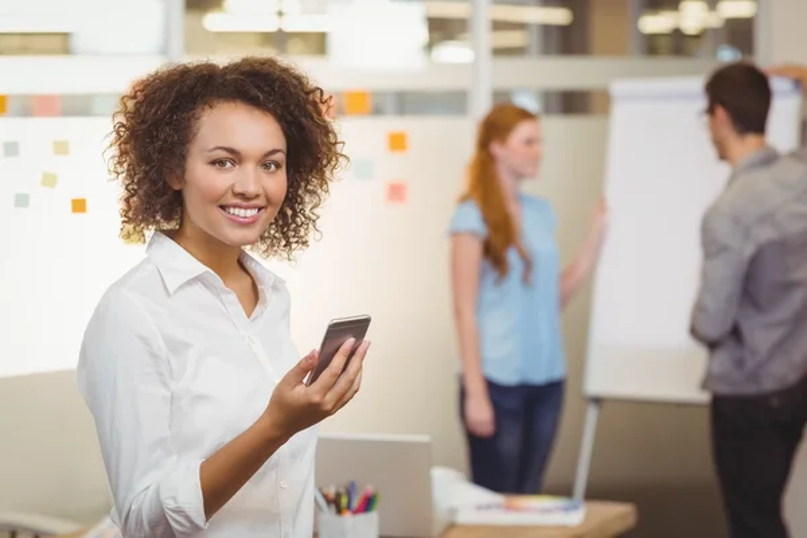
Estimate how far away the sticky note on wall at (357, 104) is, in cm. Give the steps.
Edges: (343, 103), (371, 103)
Physical span ≈ 9.8 cm
Apparent span = 371 - 343 = 28 px
Focal length ≈ 1180 px
Distance = focal length × physical span / apparent span = 1180 × 9.8 / 28 = 413.0 cm
